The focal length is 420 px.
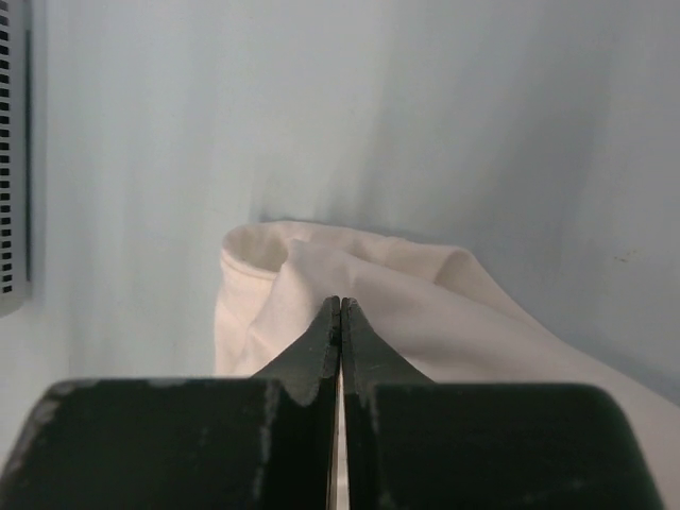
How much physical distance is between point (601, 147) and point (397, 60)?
0.270 feet

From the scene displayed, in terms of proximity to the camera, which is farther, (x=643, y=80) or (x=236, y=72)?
(x=236, y=72)

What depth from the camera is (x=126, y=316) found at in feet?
0.988

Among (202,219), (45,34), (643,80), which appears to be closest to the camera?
(643,80)

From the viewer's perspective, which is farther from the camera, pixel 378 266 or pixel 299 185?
pixel 299 185

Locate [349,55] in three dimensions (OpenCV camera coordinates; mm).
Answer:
(2, -87, 177)

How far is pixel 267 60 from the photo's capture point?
7.95 inches

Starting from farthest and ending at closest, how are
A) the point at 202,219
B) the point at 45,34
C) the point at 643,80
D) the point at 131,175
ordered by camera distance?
1. the point at 45,34
2. the point at 131,175
3. the point at 202,219
4. the point at 643,80

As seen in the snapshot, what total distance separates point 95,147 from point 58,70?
0.254 feet

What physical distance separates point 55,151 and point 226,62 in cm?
21.1

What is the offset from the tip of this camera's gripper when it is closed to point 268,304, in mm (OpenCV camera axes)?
(-30, 2, 23)

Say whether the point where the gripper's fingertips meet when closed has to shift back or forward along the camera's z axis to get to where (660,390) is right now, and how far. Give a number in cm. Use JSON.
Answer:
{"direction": "back", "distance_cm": 2.0}

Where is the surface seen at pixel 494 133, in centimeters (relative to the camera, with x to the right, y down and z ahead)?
(5.4, -4.5, 14.8)

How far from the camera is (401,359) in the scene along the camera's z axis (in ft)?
0.293

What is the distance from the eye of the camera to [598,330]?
137 mm

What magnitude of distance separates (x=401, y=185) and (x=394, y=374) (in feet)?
0.344

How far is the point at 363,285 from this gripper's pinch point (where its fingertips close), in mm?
13

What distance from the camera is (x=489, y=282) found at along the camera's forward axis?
0.154 meters

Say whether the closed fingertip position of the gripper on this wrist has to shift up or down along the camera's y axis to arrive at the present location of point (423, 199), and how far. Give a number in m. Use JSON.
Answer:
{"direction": "up", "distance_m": 0.040}

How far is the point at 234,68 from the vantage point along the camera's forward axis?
215mm

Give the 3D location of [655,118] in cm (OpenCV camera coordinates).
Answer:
(9.3, -4.2, 12.4)

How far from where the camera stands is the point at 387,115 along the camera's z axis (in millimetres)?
170

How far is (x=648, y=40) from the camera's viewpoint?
12.2cm

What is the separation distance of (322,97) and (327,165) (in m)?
0.031

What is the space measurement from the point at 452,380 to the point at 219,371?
4.87 inches

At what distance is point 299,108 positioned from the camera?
194 mm
